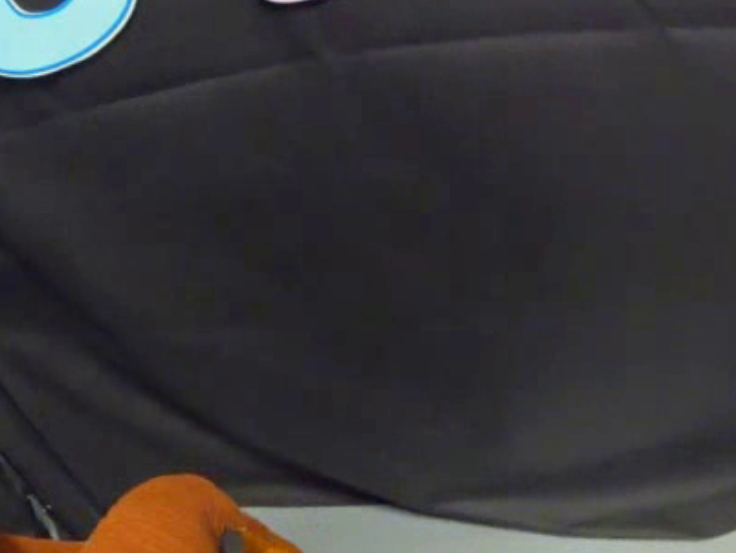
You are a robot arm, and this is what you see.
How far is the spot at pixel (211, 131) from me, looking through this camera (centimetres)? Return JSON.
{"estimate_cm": 54.3}
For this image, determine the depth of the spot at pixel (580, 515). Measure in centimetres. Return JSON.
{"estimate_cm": 68.4}
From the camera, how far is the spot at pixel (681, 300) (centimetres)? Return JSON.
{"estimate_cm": 53.2}
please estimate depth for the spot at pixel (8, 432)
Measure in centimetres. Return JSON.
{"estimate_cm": 89.8}
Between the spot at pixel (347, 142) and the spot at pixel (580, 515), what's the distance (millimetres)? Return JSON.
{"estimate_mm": 600}
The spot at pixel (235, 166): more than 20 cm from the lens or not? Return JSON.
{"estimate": true}
